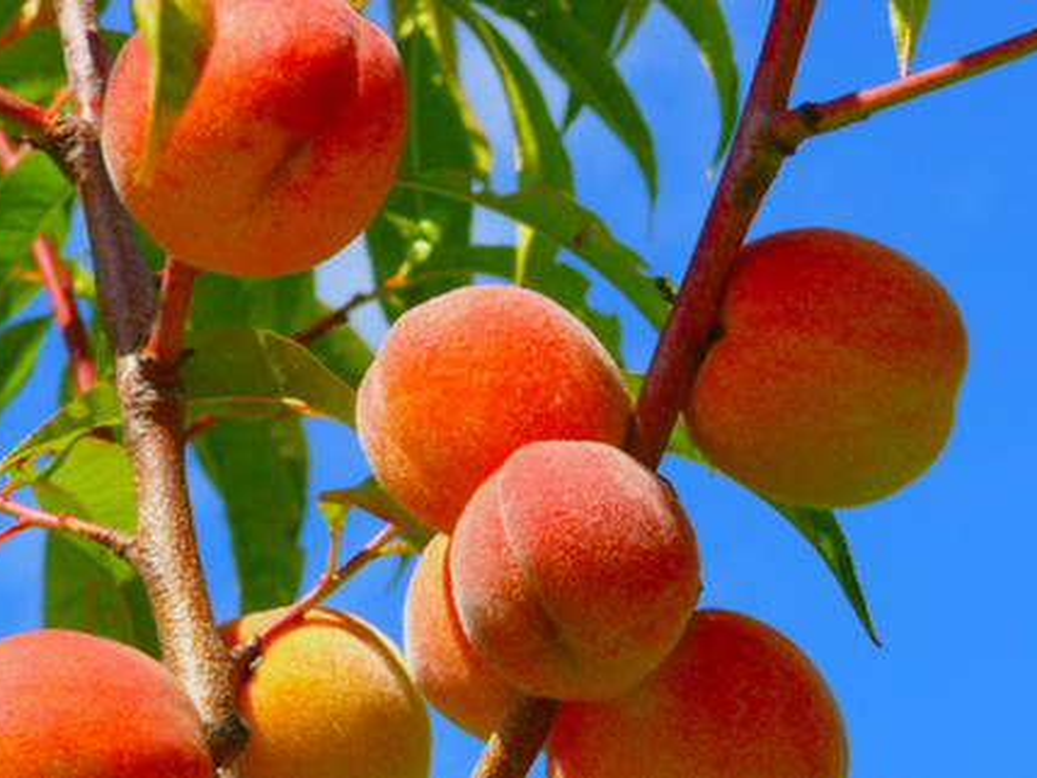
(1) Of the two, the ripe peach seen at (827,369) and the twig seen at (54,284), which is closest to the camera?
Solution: Closer: the ripe peach
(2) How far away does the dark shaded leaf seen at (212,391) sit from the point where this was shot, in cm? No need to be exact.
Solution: I'd estimate 53 cm.
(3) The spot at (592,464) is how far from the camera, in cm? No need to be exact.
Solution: It's roughly 40 cm from the lens.
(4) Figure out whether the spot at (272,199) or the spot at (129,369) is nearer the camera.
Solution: The spot at (272,199), by the look of it.
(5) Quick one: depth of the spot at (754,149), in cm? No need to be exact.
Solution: I'd say 41 cm.
